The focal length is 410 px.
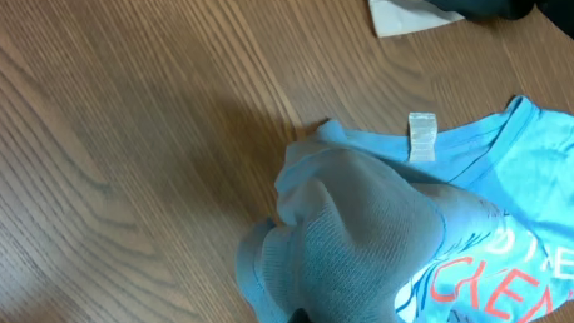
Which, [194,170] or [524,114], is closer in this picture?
[194,170]

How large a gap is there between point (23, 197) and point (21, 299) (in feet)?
0.269

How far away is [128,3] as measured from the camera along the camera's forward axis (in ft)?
1.101

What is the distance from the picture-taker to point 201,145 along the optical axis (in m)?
0.349

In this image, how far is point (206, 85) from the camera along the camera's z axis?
34.7cm

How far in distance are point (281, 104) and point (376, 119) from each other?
0.287 ft

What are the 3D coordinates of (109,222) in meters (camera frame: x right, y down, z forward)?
(-0.143, 0.050, 0.342)

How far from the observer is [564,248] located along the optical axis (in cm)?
35.9

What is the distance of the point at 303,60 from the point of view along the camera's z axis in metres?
0.357

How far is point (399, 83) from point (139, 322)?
309mm

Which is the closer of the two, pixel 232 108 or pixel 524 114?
pixel 232 108

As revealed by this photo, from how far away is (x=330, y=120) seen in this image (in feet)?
1.186

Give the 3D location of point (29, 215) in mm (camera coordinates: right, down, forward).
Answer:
(-199, 43, 334)

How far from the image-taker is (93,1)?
332 millimetres

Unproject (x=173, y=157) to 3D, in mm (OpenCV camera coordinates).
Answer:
(-92, -3, 346)

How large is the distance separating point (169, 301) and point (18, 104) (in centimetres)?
19.3

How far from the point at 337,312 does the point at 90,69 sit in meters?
0.311

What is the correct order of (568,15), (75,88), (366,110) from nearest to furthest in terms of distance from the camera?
(568,15) → (75,88) → (366,110)

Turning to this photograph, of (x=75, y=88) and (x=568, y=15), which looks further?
(x=75, y=88)

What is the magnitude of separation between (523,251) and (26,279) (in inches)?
16.62

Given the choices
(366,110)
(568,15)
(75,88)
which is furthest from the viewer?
(366,110)

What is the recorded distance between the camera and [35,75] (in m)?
0.330

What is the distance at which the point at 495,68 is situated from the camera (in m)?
0.382
